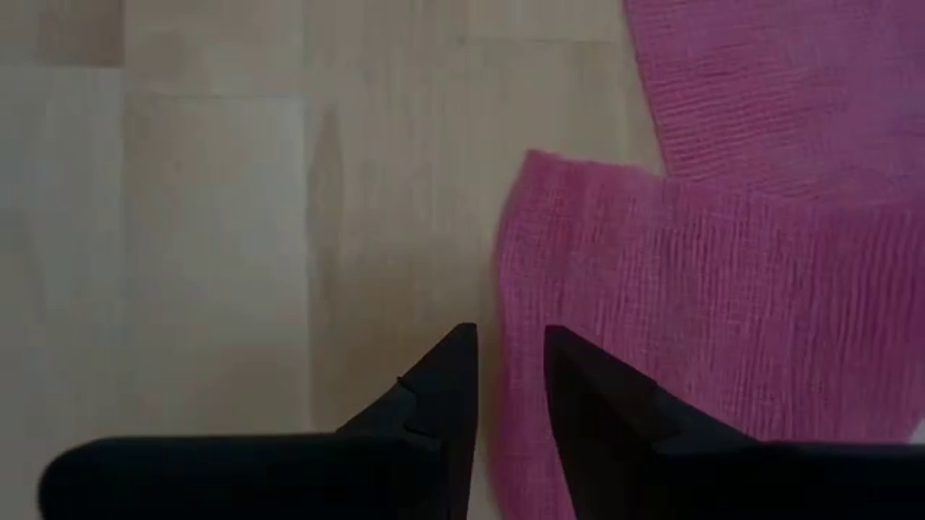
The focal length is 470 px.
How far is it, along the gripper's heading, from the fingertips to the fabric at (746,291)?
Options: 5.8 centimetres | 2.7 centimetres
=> 2.7 centimetres
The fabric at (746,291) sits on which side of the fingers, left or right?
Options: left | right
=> right
